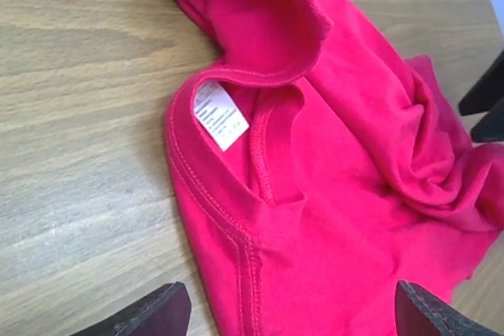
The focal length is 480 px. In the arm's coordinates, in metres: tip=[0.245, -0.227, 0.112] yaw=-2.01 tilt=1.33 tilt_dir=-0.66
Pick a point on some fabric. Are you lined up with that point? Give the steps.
Fabric: at (356, 187)
Spot straight below the gripper: (149, 333)
Error right in the picture ≈ 0.136 m
Error up in the picture ≈ 0.117 m
Picture right, in the arm's axes = (cos(yaw), sin(yaw)) = (cos(-2.01), sin(-2.01)) = (-0.425, -0.905)
Picture up, in the arm's axes = (-sin(yaw), cos(yaw)) = (0.905, -0.425)
Move = error right × picture right + error up × picture up = 0.136 × (-0.425, -0.905) + 0.117 × (0.905, -0.425) = (0.048, -0.173) m
Target = tip + move = (0.245, -0.227) + (0.048, -0.173) = (0.293, -0.400) m
Length of the move = √(0.048² + (-0.173)²) = 0.180 m
Lined up (within 0.02 m)? 0.180 ≥ 0.02, so no
